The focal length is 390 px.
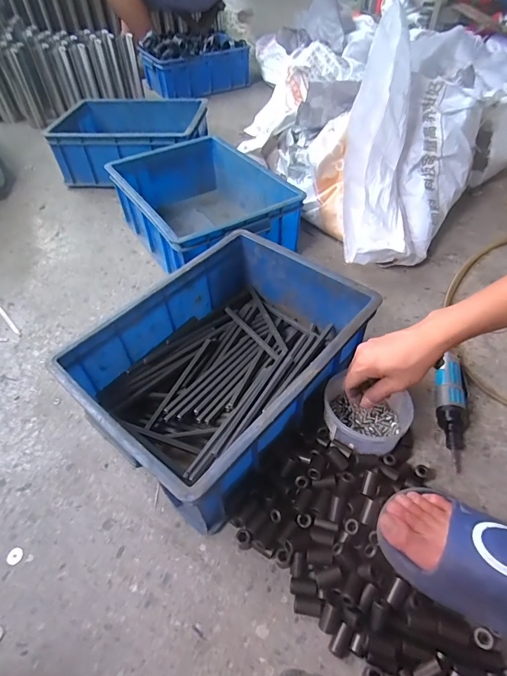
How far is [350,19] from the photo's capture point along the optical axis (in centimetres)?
165.9

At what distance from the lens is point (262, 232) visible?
0.766 m

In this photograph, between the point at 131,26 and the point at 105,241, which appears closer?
the point at 105,241

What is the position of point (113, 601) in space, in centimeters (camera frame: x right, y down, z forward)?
(-16.8, 31.6, 46.4)

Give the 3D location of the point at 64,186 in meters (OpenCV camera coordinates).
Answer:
(-0.558, -0.448, 1.144)

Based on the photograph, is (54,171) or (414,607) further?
(54,171)

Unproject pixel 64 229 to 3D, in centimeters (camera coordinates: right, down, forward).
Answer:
(-49.4, -28.2, 100.9)

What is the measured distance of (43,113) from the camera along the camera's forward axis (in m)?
1.526

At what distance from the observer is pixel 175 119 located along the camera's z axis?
1.226m

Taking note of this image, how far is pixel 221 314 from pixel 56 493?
38.6cm

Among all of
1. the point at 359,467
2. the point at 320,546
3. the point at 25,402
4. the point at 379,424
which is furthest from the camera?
the point at 25,402

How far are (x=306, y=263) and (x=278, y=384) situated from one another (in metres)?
0.207

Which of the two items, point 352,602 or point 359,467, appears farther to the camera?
point 359,467

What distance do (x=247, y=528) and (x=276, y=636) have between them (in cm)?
11.5

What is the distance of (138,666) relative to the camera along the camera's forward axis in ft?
1.386

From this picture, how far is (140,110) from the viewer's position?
1.250m

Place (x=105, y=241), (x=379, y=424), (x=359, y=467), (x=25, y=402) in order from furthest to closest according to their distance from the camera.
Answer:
(x=105, y=241) > (x=25, y=402) > (x=379, y=424) > (x=359, y=467)

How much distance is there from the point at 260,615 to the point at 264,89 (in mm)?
1872

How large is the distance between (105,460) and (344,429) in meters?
0.354

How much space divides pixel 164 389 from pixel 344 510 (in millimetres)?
318

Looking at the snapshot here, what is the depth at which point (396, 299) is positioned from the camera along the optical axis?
0.778 m

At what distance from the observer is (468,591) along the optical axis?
0.399 metres

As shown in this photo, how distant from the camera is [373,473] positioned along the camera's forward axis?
1.628 feet
